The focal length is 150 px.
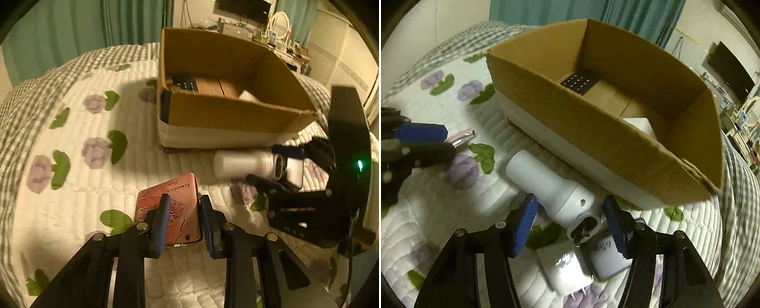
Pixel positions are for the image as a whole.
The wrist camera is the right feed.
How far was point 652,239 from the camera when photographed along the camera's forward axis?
0.06 metres

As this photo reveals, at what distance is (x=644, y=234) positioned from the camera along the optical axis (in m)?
0.07

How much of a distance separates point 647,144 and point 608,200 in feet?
0.18

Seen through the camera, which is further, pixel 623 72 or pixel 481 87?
pixel 623 72

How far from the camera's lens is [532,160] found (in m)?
0.13

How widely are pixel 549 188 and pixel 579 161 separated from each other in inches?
1.34

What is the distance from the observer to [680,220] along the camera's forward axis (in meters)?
0.14

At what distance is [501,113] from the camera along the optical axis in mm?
178

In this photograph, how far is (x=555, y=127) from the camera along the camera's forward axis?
0.339ft

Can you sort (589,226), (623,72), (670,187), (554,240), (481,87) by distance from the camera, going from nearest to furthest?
(670,187) → (589,226) → (554,240) → (481,87) → (623,72)

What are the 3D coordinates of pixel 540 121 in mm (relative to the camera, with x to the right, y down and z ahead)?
(-23, -30, 109)

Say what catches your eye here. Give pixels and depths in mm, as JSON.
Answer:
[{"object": "grey power bank", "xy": [606, 261], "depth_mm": 101}, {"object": "white charger", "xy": [568, 272], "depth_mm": 103}, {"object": "white flashlight", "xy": [547, 182], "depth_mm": 116}]

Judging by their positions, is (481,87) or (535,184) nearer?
(535,184)

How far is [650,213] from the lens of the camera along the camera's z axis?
0.498 ft

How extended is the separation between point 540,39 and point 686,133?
0.22m

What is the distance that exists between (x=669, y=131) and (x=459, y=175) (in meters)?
0.31

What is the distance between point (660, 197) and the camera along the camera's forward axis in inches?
3.71

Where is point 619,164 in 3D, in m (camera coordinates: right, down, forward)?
(0.032, 0.004, 0.093)
